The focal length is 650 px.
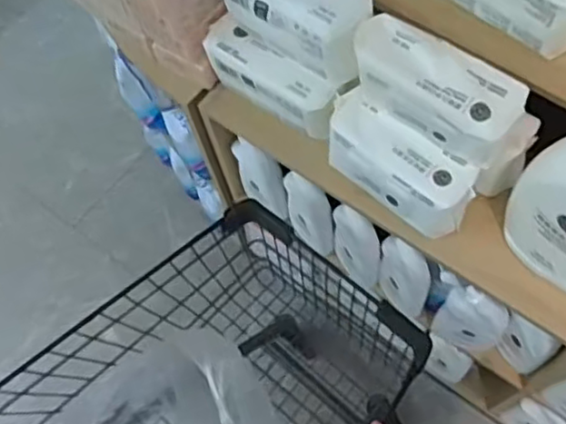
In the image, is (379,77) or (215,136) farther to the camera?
(215,136)

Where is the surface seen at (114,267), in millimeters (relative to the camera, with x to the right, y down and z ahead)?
(-395, 129, 1600)

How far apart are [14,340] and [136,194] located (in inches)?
17.12

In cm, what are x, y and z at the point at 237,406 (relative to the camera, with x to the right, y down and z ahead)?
(-6.5, 29.1, 100.6)

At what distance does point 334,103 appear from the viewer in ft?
2.554

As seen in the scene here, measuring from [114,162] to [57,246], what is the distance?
245 mm

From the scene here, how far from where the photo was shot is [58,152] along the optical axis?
172.9 centimetres

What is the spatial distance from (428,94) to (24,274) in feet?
4.171

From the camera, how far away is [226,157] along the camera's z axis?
104.4 centimetres

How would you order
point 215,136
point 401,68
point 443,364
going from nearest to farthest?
point 401,68, point 215,136, point 443,364

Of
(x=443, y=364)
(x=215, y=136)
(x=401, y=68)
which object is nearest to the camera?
(x=401, y=68)

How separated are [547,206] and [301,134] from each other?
338 millimetres

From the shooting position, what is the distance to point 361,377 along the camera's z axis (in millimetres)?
1016

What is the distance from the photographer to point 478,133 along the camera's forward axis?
25.59 inches

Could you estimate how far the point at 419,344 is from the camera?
2.590 ft

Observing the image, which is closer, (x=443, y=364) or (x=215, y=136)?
(x=215, y=136)

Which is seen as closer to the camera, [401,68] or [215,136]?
[401,68]

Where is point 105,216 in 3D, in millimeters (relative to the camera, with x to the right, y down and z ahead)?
(-426, 8, 1633)

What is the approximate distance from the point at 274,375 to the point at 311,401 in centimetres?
6.9

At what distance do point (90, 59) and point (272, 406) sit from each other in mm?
1179

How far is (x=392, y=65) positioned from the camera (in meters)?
0.680

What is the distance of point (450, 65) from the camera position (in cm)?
66.6

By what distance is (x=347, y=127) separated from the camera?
0.769 metres
